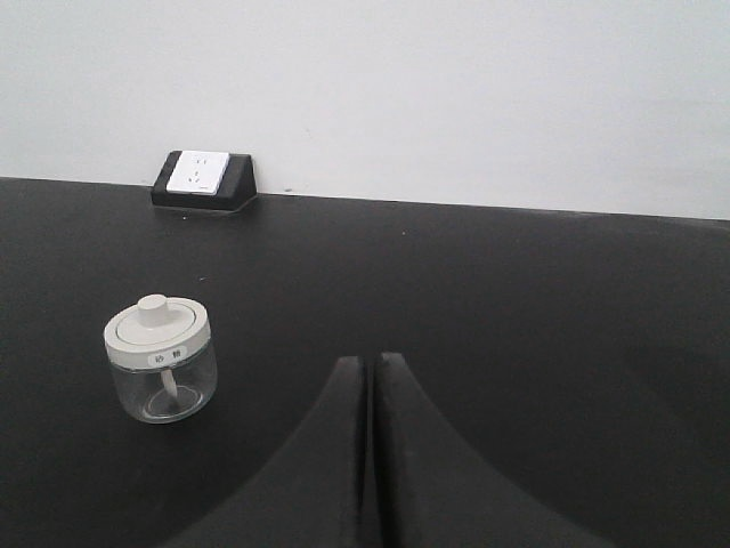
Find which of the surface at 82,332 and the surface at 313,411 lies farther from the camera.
The surface at 82,332
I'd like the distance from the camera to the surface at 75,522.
391 mm
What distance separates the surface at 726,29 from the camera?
715 mm
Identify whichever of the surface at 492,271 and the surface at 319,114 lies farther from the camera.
The surface at 319,114
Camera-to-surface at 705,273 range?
682 mm
